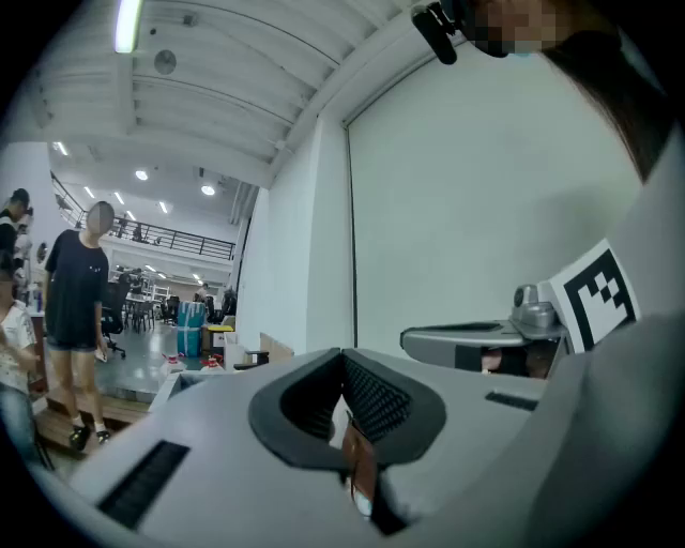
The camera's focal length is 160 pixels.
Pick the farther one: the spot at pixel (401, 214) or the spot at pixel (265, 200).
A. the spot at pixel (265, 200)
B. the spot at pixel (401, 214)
A. the spot at pixel (265, 200)
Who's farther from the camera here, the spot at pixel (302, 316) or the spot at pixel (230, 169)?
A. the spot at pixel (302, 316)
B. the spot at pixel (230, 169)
B. the spot at pixel (230, 169)
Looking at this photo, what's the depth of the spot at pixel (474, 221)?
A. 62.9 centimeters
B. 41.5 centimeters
B. 41.5 centimeters
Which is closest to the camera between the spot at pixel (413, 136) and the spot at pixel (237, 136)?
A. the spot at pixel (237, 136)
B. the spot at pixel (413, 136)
B. the spot at pixel (413, 136)
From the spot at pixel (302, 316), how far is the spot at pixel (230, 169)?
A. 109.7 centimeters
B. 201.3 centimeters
B. 201.3 centimeters
